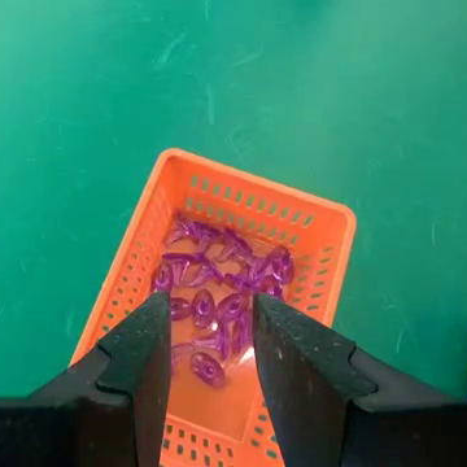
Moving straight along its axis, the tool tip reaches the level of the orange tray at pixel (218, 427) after 95 millimeters.
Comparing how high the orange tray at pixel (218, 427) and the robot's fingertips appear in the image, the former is lower.
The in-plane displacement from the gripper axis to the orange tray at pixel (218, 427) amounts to 15 millimeters right and 131 millimeters down.
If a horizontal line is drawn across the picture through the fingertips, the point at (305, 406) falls below it.
